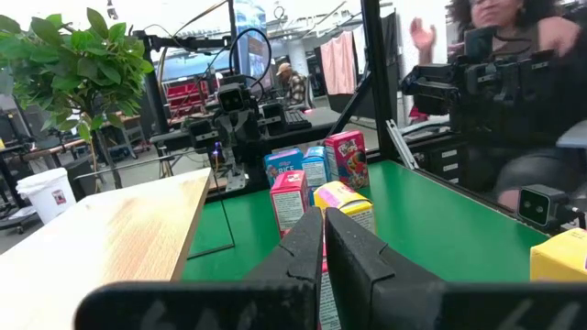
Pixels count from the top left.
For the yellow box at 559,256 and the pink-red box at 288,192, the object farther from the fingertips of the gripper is the pink-red box.
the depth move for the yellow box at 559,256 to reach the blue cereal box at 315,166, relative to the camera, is farther
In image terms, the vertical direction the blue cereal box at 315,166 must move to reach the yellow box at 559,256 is down.
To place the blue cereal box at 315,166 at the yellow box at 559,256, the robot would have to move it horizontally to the right in the image.
